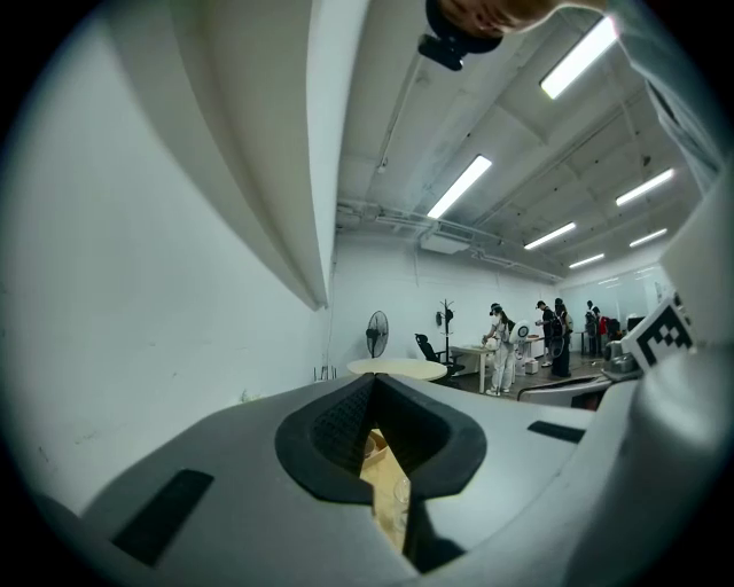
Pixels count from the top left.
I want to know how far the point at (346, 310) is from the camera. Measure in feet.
The distance from the camera to the point at (346, 310) is 10.5 ft.
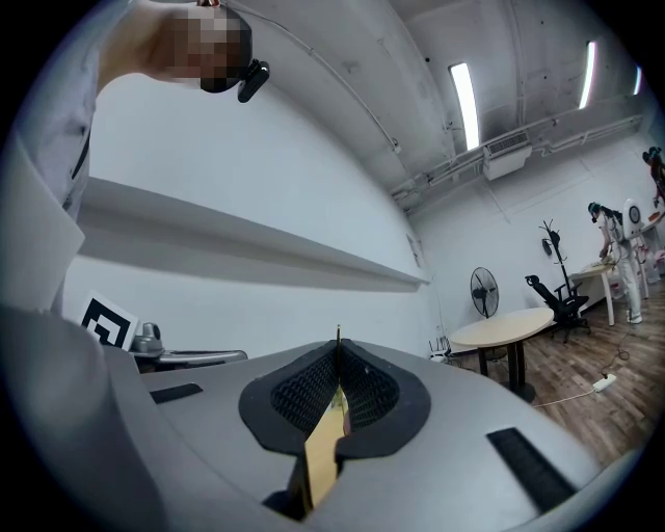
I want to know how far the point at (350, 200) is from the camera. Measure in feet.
The distance from the camera to the point at (350, 200) is 3.6 ft.
